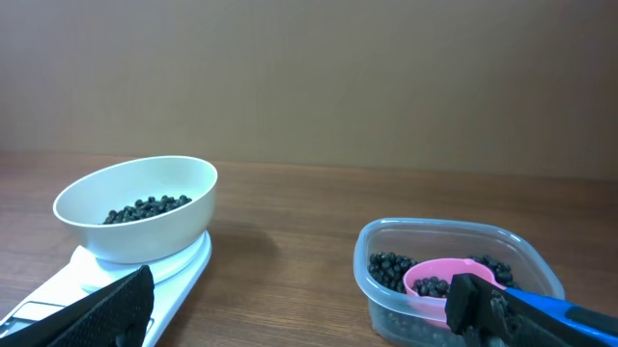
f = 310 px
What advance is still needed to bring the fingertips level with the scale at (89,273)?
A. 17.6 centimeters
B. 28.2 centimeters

A

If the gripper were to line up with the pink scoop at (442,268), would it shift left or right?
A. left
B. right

B

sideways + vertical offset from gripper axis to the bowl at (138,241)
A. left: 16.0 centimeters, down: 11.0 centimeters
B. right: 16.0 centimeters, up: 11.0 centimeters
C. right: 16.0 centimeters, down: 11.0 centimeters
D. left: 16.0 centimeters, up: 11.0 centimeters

A

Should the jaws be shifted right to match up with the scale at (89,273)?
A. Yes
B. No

B

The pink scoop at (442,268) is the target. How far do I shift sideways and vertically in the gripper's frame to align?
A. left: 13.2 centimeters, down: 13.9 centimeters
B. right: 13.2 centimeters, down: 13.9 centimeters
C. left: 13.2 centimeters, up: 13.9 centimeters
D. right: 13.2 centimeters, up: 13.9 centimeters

B

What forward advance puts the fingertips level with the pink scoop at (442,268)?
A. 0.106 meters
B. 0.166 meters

B

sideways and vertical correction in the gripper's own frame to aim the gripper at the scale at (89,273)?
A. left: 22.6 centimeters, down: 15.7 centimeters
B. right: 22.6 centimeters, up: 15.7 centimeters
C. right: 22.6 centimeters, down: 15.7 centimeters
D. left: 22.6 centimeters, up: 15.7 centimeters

A

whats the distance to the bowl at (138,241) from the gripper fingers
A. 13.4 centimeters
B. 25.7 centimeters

B

